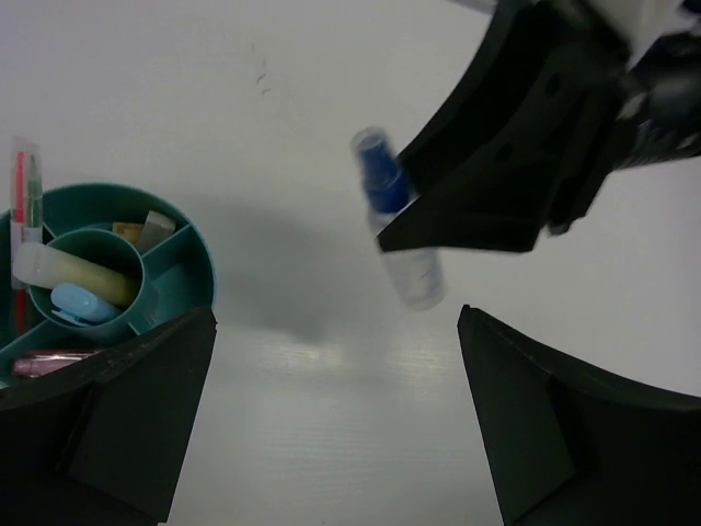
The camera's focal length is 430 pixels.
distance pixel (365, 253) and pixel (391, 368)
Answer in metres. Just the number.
0.120

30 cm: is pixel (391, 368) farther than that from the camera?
Yep

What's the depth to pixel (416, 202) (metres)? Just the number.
0.214

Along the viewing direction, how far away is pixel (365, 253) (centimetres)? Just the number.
45.2

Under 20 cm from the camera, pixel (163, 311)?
Nope

